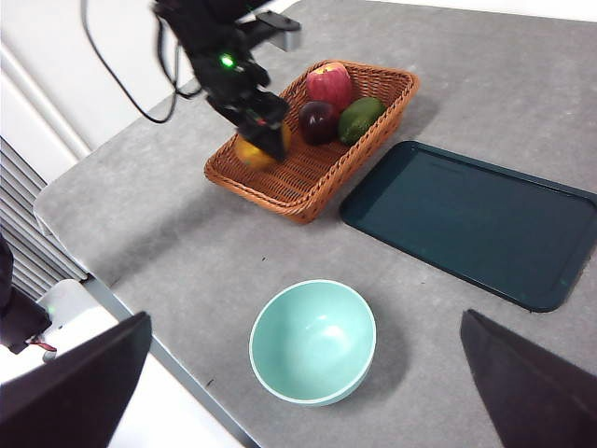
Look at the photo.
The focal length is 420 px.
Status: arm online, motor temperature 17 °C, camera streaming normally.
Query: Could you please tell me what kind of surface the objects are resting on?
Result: They are resting on a flat grey surface that looks like a tabletop.
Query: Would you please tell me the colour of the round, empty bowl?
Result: Pale mint green
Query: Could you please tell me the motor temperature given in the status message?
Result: The motor temperature is given as 17 °C.
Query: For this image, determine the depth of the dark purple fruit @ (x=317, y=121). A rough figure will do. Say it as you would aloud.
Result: Fifty-nine centimetres.
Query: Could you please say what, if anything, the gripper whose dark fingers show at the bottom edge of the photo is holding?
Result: It does not appear to be holding anything, as its fingers are apart with a gap between them.
